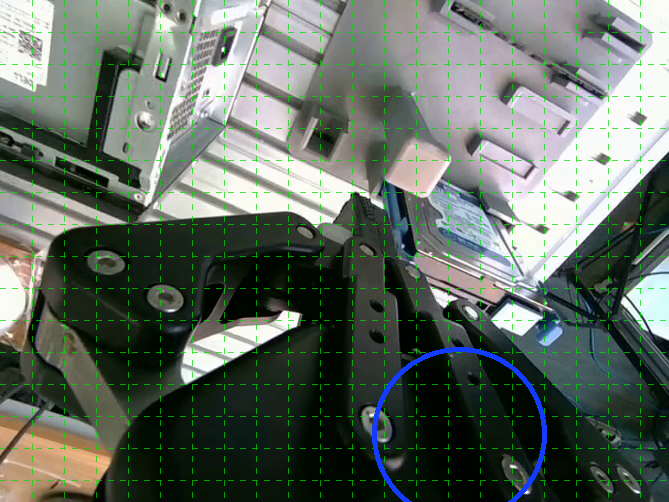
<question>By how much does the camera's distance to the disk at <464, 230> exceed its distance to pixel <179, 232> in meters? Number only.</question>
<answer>0.20</answer>
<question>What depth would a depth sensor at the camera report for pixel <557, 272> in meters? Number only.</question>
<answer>1.28</answer>
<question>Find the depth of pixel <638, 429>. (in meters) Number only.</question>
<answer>1.81</answer>
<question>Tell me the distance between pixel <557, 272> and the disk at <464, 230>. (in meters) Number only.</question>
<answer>1.17</answer>
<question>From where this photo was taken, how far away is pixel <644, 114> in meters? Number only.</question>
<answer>0.34</answer>
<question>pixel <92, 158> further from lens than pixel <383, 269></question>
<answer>yep</answer>
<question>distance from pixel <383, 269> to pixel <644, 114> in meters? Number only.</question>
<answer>0.35</answer>
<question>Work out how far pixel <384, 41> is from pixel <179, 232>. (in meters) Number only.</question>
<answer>0.28</answer>
